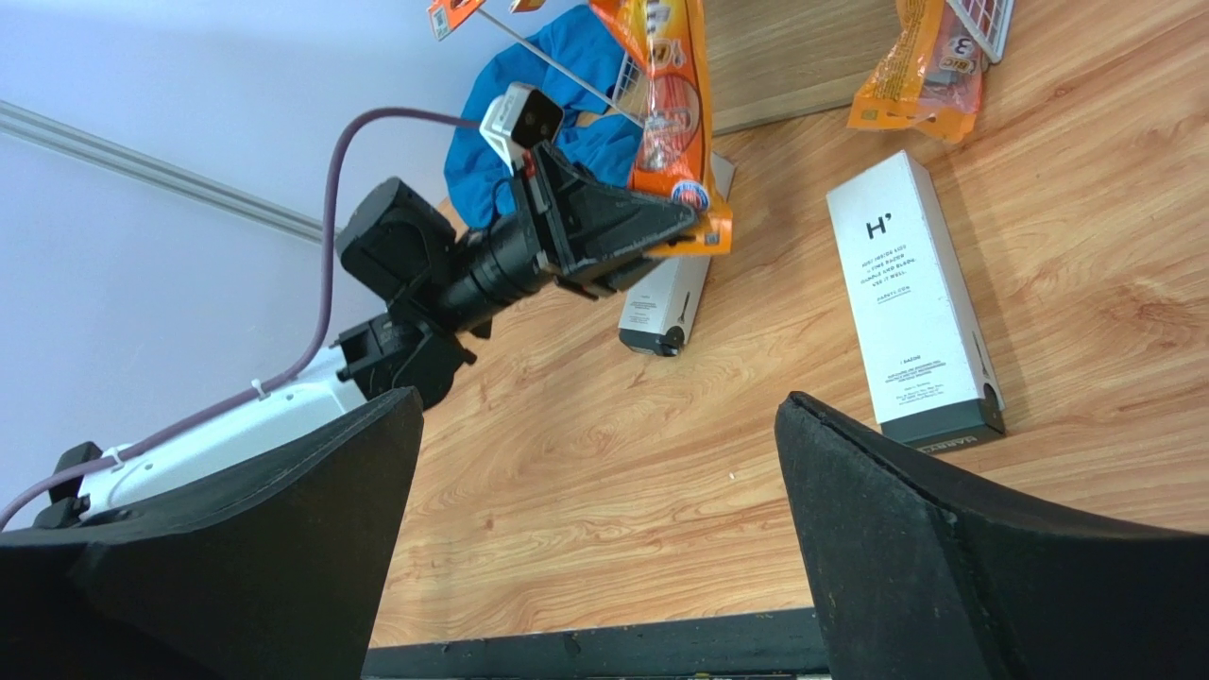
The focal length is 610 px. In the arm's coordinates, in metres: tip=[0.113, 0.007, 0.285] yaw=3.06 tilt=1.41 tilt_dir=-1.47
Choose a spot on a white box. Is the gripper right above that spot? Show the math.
White box: pixel (933, 385)
Spot straight below the gripper: (996, 523)
Offset right in the image ≈ -0.002 m
Offset up in the image ≈ 0.068 m
Image right, in the arm's axes = (cos(yaw), sin(yaw)) = (cos(3.06), sin(3.06)) = (-0.997, 0.082)
Image up, in the arm's axes = (-sin(yaw), cos(yaw)) = (-0.082, -0.997)
Move = offset right × image right + offset up × image up = -0.002 × (-0.997, 0.082) + 0.068 × (-0.082, -0.997) = (-0.004, -0.068) m
Target = tip + move = (0.113, 0.007) + (-0.004, -0.068) = (0.109, -0.061) m
Distance to move = √((-0.004)² + (-0.068)²) = 0.068 m
Lined up (within 0.02 m)? 0.068 ≥ 0.02, so no
